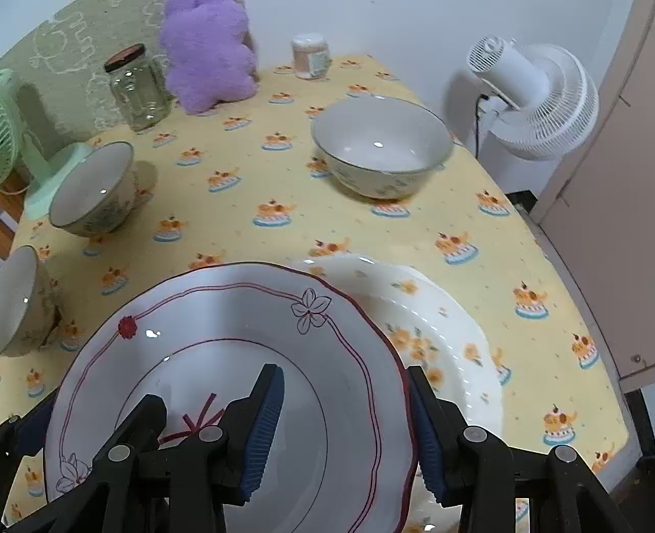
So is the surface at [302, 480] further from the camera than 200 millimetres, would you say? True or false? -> false
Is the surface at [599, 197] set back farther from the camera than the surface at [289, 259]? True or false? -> true
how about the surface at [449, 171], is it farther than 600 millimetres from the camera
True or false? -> false
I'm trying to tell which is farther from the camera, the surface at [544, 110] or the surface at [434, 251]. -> the surface at [544, 110]
